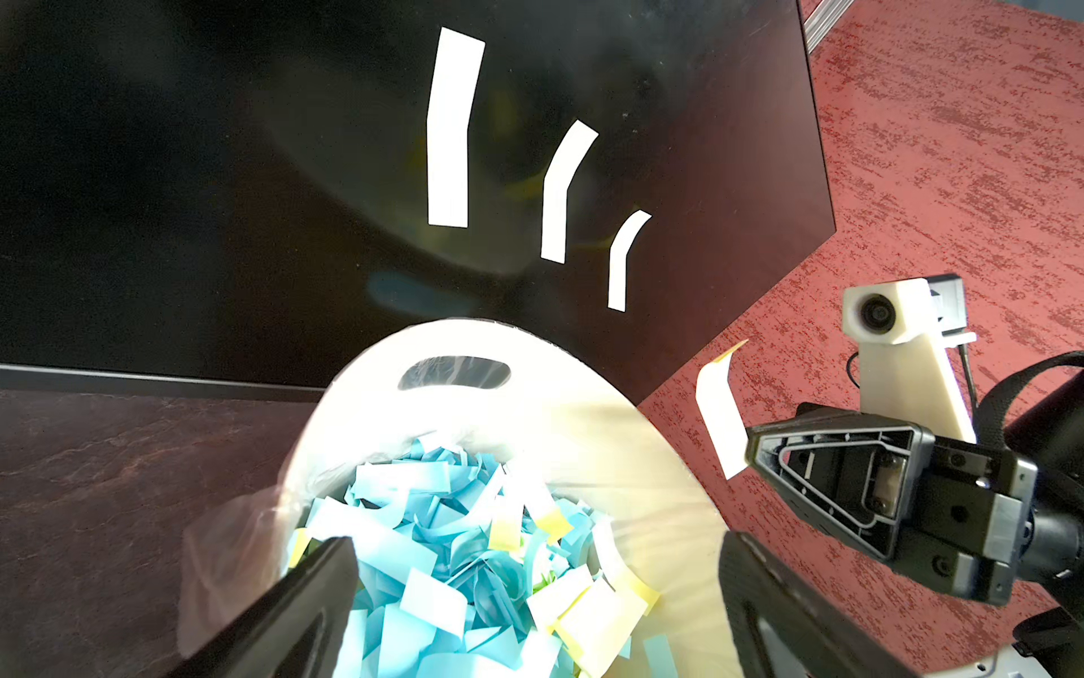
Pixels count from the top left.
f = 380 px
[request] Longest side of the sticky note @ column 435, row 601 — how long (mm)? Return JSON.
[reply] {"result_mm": 33}
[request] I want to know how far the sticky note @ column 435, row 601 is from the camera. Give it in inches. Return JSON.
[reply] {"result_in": 7.3}
